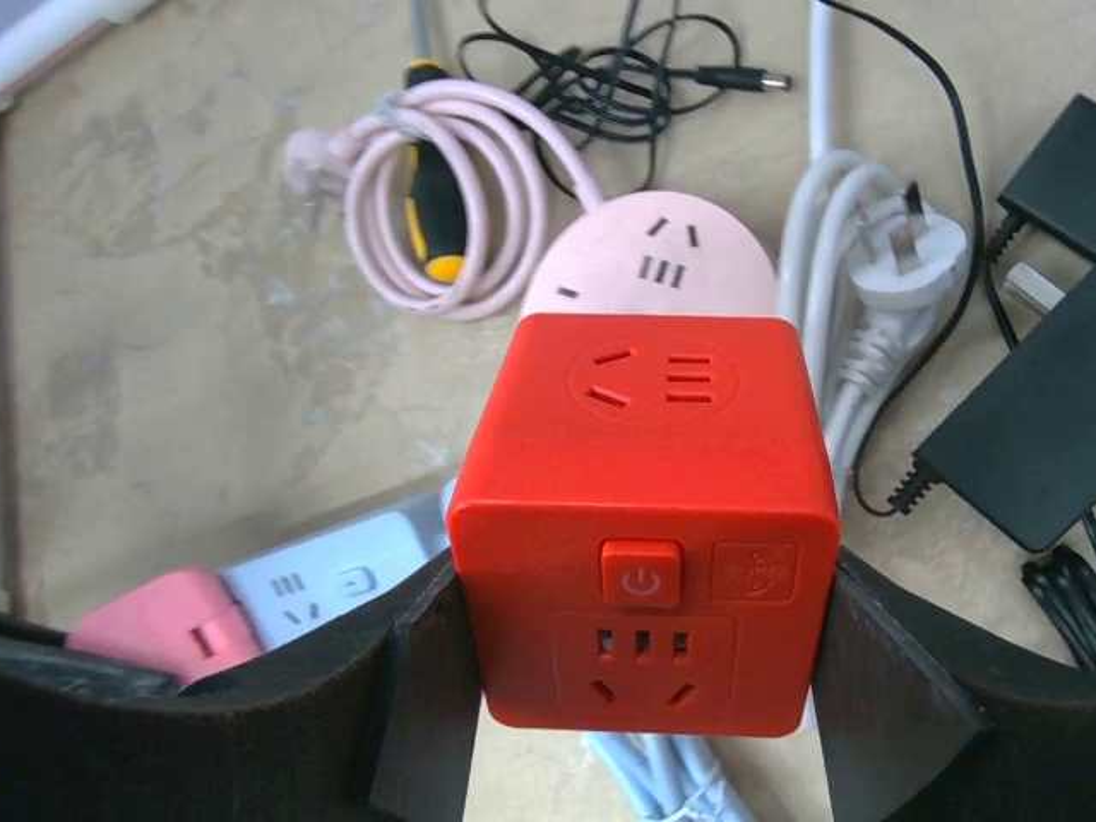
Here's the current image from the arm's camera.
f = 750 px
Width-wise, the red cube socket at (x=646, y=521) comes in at 6 cm.
